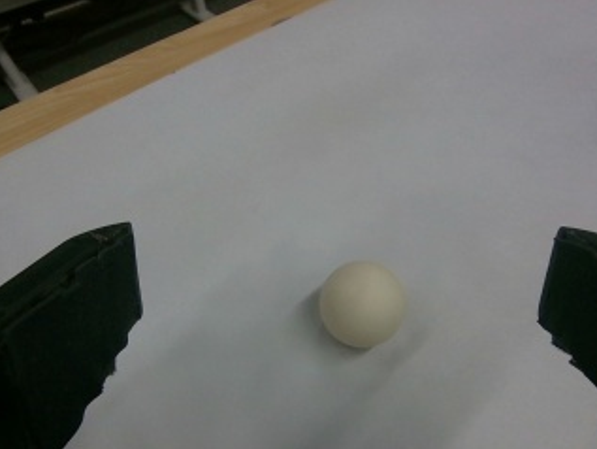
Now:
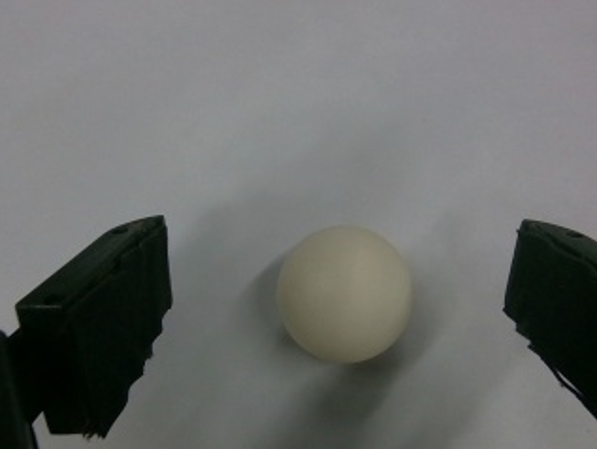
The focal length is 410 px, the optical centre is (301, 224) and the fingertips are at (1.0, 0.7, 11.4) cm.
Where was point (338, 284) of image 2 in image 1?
[358, 287]
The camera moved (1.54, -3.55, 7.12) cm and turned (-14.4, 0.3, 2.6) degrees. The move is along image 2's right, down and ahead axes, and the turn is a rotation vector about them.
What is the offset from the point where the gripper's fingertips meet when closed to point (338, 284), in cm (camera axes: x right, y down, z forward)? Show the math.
Match in image 1: (358, 287)
Lens distortion: small
Corrected for the turn = (358, 287) rotated by (14.4, -0.3, -2.6) degrees = (356, 181)
Parallax in y = 181 - 284 = -103 px
Pixels from centre = 181 - 224 = -43 px
Depth = (focal length * move down - pixels from centre * move ahead) / parallax = (410 * (-3.55) - (-43) * 7.12) / (-103) = (-1455.5 - (-306.16)) / (-103) = -1149.34 / (-103) = 11.2 cm
Right of the camera = (x - centre x) * depth / focal length = (338 - 301) * 11.2 / 410 = 1.0 cm
Down from the camera = (y - centre y) * depth / focal length = (284 - 224) * 11.2 / 410 = 1.6 cm
Offset = (right, down, depth) - fingertips = (1.0, 1.6, 11.2) - (1.0, 0.7, 11.4) = (0.0, 0.9, -0.2) cm
Between the fingers? yes
